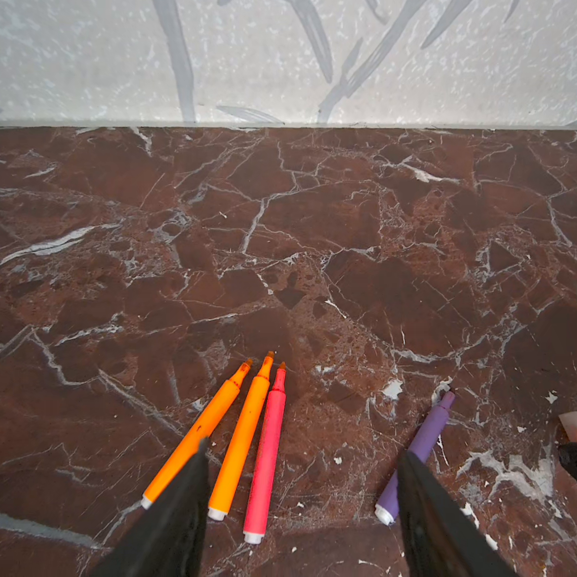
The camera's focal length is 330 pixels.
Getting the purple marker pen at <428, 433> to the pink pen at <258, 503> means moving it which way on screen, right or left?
left

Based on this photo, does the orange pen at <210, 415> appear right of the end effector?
No

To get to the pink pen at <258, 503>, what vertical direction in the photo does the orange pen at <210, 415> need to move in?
down

